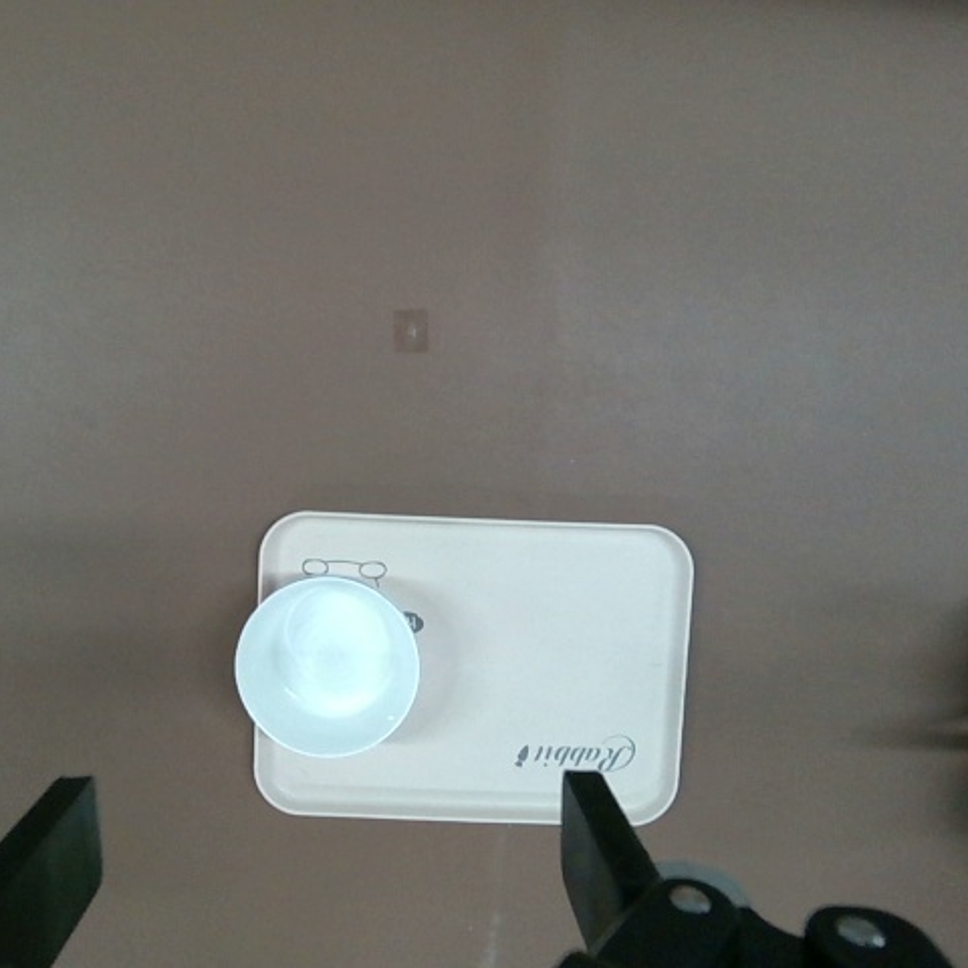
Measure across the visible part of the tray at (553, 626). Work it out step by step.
Actual span ≈ 22.2 cm
Edges: (466, 819), (478, 519)
Span in pixels = √((478 − 466)² + (819 − 519)²) = 300 px
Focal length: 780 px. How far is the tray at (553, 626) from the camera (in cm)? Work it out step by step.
Distance = focal length × actual span ÷ span in pixels = 780 × 22.2 ÷ 300 = 57.7 cm
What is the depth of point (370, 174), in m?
0.538
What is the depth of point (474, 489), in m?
0.555
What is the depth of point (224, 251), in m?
0.542
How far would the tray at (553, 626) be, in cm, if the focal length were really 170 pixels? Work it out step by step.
Distance = focal length × actual span ÷ span in pixels = 170 × 22.2 ÷ 300 = 12.6 cm
